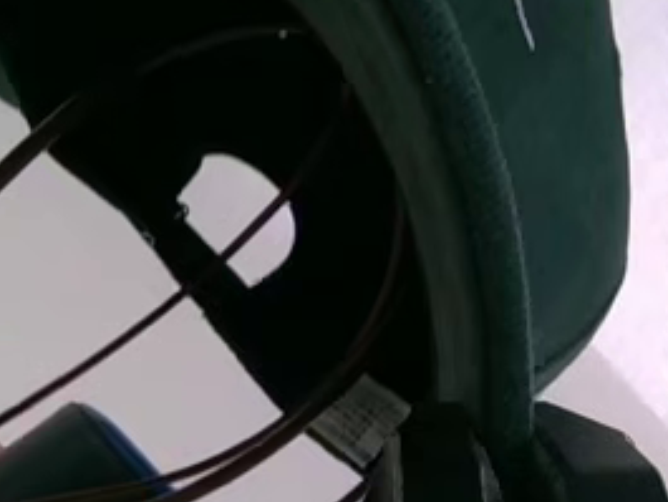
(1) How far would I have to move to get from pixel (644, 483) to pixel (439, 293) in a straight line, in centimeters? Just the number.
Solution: 2.6
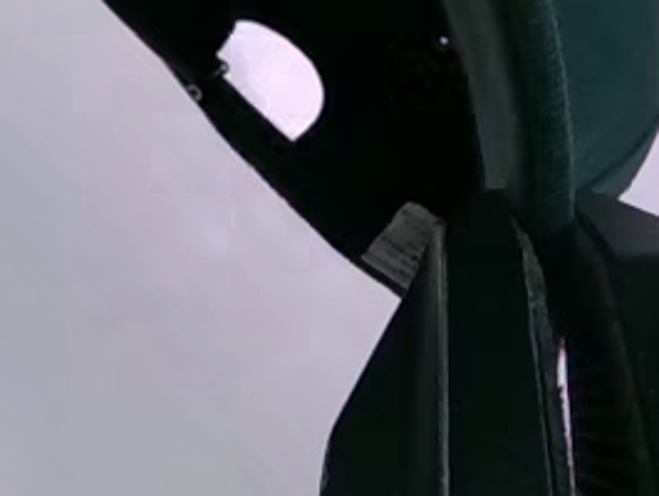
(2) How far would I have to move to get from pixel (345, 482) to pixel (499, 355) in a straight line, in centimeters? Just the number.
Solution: 1.5
